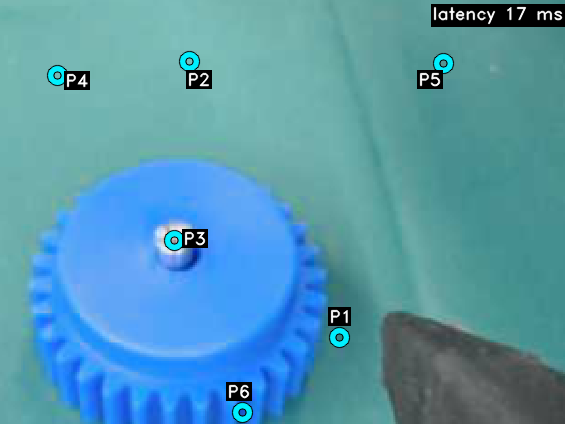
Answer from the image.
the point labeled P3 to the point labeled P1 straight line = 2.7in
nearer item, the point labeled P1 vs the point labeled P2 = the point labeled P1
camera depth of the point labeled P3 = 13.7in
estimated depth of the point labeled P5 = 18.1in
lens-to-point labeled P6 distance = 14.0in
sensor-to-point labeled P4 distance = 17.5in
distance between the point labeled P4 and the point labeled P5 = 5.7in
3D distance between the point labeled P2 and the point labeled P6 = 6.1in
